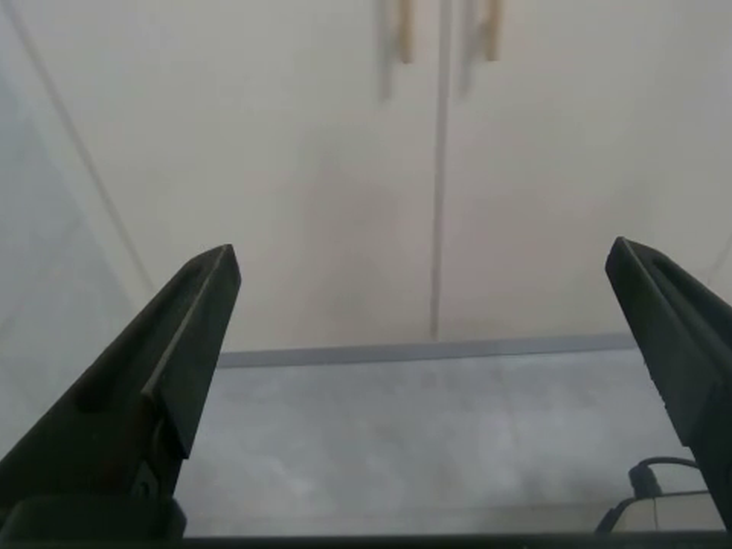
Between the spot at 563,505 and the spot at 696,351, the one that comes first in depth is the spot at 696,351.
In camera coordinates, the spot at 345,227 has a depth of 632 millimetres.
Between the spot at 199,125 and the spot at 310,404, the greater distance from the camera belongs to the spot at 310,404.
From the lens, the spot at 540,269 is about 685 millimetres away.
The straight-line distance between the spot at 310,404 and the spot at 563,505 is 417 millimetres.
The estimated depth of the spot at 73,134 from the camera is 543 millimetres.
